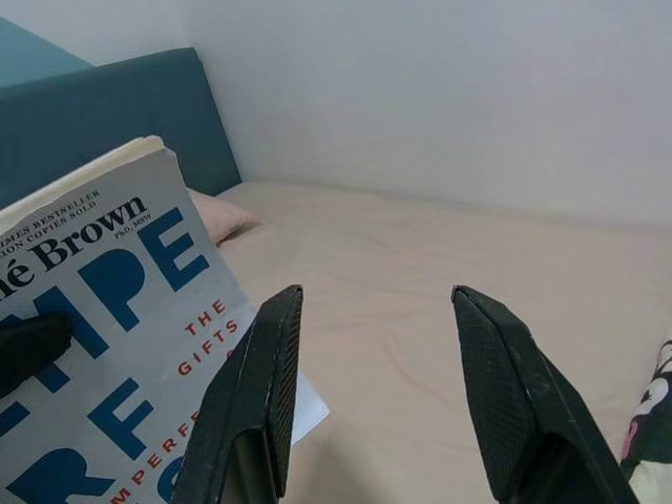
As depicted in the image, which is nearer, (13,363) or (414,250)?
(13,363)

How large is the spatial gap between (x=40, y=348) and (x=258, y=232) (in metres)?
0.93

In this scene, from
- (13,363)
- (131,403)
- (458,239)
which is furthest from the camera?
(458,239)

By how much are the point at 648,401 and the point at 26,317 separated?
54.6cm

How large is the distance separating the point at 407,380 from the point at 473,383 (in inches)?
21.32

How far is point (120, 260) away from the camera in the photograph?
193 millimetres

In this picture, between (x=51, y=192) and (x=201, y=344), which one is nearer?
(x=51, y=192)

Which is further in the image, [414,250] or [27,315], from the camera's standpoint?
[414,250]

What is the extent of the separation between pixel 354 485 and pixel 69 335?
0.42 metres

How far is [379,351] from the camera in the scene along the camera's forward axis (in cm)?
67.1

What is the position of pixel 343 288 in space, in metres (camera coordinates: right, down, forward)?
(0.014, 0.079, 0.819)

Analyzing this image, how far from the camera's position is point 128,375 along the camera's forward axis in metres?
0.21

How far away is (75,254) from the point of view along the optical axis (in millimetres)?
179

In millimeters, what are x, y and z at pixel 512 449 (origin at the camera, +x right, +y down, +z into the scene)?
(30, 35, 73)

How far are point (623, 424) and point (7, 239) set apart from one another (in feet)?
1.91

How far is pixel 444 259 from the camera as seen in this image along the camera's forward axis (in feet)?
2.69

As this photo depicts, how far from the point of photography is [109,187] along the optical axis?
180 millimetres

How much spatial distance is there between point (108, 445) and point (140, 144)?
0.15m

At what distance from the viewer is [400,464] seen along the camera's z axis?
500 mm

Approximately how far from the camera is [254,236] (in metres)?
1.08

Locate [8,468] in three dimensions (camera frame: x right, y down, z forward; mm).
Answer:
(-140, 95, 181)

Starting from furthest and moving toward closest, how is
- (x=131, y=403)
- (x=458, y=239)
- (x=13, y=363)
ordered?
(x=458, y=239) > (x=131, y=403) > (x=13, y=363)

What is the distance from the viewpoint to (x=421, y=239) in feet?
2.92
